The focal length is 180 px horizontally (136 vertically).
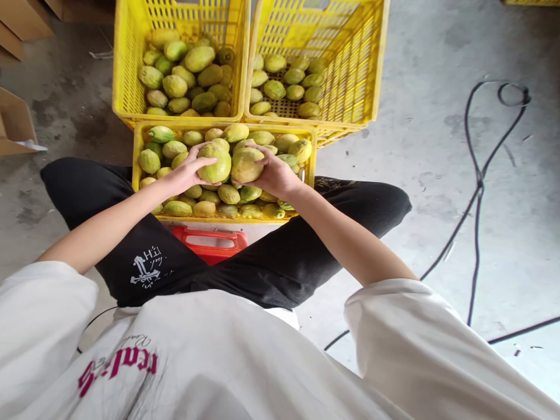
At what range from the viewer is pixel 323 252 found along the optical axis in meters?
0.355

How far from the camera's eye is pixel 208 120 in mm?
447

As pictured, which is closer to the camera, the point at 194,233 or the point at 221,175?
the point at 221,175

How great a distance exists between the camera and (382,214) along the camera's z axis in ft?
1.161

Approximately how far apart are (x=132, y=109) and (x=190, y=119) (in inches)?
8.68

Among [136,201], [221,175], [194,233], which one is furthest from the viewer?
[194,233]

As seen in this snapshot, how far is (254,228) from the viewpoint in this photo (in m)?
0.773

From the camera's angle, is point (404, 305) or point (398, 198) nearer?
point (404, 305)

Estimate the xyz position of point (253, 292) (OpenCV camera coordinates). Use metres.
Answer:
(-0.045, 0.195, 0.328)

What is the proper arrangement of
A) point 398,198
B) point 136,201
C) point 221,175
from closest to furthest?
point 136,201 < point 221,175 < point 398,198

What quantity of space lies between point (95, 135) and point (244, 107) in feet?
2.011

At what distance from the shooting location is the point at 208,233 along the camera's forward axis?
24.02 inches

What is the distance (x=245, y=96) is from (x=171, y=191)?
1.389 ft

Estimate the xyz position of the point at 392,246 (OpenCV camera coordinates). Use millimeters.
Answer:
(457, 217, 1049)

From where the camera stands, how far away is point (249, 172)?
13.22 inches

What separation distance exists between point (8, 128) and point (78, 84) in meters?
0.358

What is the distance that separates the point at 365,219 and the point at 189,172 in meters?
0.289

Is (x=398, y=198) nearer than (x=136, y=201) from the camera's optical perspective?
No

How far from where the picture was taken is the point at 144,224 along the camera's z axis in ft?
0.885

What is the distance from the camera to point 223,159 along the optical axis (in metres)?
0.307

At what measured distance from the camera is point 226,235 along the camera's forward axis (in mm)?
632

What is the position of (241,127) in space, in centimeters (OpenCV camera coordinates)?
(-9.1, -26.7, 44.2)

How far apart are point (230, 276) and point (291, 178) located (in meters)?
0.267
